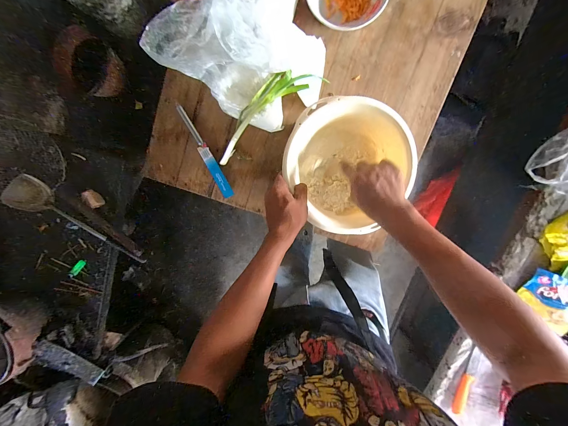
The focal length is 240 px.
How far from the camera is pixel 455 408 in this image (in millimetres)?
663

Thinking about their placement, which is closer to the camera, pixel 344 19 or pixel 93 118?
pixel 344 19

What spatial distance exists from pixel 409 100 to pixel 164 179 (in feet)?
1.903

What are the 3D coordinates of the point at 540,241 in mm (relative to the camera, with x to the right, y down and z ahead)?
(614, 68, 577)

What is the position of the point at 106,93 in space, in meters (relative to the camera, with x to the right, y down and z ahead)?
(-0.864, -0.581, 1.175)

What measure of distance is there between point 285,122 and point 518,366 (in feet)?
1.770

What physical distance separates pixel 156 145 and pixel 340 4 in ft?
1.616

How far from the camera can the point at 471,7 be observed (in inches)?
19.57

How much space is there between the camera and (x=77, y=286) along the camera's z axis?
3.043ft

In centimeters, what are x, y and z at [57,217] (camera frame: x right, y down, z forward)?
(-78.1, 1.6, 83.1)

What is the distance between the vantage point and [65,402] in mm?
1159

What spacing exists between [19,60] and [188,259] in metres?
1.050

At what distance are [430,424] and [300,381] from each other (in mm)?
128

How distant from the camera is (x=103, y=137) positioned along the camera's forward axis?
4.026 ft

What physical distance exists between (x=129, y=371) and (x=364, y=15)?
5.177ft

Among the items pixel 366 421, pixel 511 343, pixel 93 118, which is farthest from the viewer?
pixel 93 118

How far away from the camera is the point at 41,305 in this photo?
0.859 meters

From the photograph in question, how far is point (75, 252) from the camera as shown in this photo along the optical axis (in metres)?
0.905

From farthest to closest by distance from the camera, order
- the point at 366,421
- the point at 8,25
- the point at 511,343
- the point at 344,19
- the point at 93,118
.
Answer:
1. the point at 93,118
2. the point at 8,25
3. the point at 344,19
4. the point at 511,343
5. the point at 366,421

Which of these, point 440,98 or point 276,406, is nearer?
point 276,406

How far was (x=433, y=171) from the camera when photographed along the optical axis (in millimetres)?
1264

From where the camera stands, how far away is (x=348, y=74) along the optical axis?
1.714 ft
